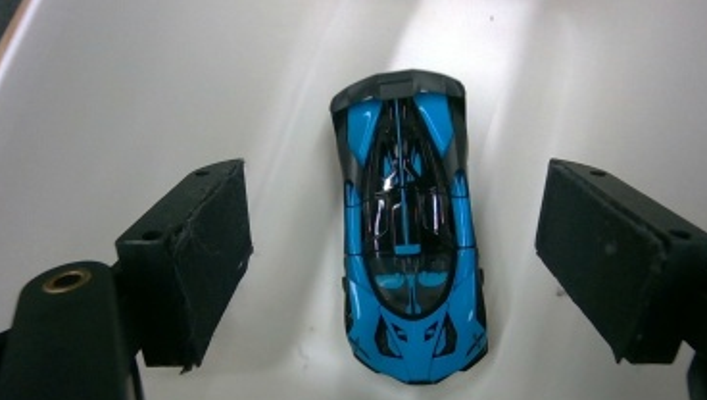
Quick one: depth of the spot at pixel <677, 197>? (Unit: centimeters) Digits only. 20.9
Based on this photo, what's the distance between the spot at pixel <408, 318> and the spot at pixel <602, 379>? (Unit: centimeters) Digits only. 10.2
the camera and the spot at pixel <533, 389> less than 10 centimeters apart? no
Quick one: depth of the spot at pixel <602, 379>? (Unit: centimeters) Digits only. 20.0
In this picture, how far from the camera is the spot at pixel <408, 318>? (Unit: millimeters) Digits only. 194
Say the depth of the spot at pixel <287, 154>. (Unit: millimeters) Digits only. 255
